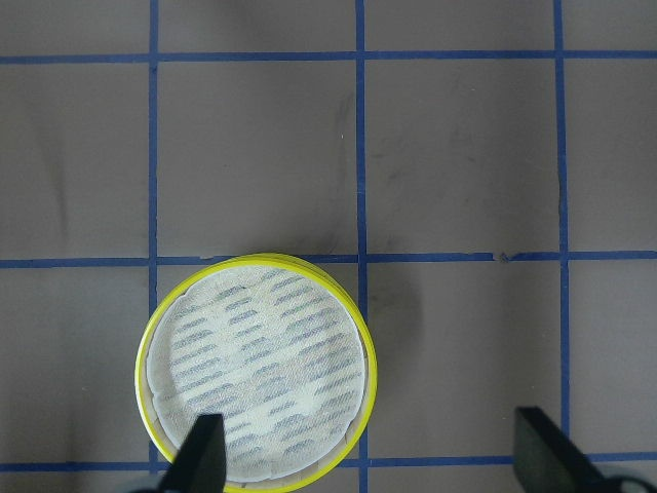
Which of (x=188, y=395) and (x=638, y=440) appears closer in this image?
(x=188, y=395)

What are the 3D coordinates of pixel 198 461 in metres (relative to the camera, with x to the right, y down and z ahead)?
(-0.034, 0.054, 0.118)

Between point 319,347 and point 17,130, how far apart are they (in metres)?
0.436

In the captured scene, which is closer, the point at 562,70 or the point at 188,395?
the point at 188,395

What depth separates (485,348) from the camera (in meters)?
0.559

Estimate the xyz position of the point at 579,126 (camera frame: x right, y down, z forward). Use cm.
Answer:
(29.0, -13.8, 56.2)

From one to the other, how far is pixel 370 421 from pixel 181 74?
1.523ft

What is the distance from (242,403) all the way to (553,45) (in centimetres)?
53.6

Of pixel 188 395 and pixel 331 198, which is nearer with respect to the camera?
pixel 188 395

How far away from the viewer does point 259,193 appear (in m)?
0.557

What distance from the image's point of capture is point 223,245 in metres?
0.556

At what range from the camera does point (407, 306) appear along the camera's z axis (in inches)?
21.99

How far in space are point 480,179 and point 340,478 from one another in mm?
388

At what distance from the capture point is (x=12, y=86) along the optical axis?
55.4 cm

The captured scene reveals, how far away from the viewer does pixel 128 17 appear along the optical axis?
556 millimetres

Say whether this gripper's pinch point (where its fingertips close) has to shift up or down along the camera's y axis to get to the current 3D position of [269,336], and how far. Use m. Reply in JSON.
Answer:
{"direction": "down", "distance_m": 0.032}

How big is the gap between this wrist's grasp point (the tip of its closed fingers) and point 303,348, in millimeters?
317

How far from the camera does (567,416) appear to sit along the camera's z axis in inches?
22.02

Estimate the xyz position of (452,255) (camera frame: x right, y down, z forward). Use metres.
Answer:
(0.138, 0.014, 0.559)

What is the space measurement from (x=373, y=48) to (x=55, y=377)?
21.11 inches

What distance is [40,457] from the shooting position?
0.552 meters

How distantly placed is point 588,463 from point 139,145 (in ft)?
1.822

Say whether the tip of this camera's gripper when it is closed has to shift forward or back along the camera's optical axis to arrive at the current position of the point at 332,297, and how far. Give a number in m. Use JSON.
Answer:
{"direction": "forward", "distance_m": 0.310}

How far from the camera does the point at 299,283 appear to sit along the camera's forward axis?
0.471 m

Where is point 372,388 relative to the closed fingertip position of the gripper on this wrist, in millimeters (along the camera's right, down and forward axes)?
(25, 80, 298)
